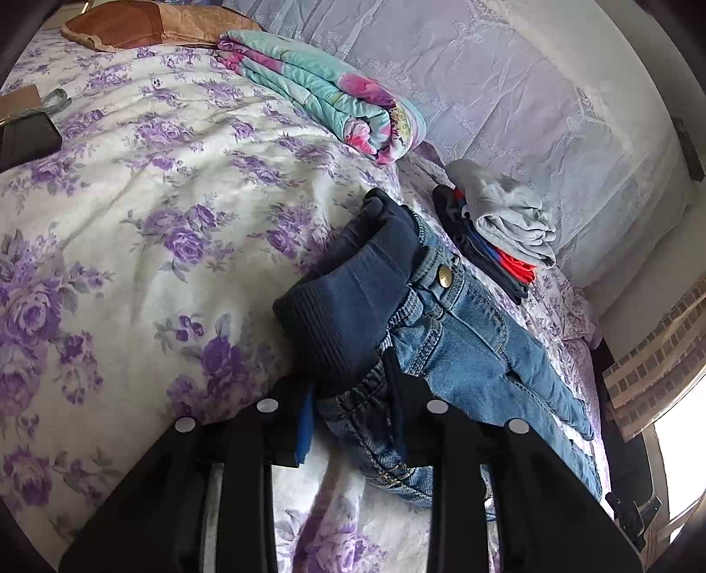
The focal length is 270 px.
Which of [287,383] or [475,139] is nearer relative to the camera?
[287,383]

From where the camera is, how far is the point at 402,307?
0.148 metres

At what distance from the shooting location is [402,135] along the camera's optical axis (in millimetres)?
376

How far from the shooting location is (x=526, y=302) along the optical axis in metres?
0.600

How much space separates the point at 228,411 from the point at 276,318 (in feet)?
0.139

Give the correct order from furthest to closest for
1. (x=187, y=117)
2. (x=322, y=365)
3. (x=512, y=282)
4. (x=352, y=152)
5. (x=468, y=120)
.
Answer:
(x=468, y=120)
(x=512, y=282)
(x=352, y=152)
(x=187, y=117)
(x=322, y=365)

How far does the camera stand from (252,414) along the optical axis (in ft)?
0.232

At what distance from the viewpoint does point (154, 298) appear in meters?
0.079

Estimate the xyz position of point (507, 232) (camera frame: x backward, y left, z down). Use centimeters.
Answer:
(-40.7, -27.1, -9.8)

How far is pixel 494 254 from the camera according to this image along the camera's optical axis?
45.3 centimetres

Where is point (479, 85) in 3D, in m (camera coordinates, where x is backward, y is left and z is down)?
(-0.561, -0.380, -0.599)

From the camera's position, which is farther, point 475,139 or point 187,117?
point 475,139

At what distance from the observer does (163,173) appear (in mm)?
119

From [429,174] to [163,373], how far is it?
73.4 cm

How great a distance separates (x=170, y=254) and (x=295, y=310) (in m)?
0.059

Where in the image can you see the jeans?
(463, 335)

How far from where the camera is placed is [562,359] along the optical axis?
1.905 ft

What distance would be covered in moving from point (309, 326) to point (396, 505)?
0.318ft
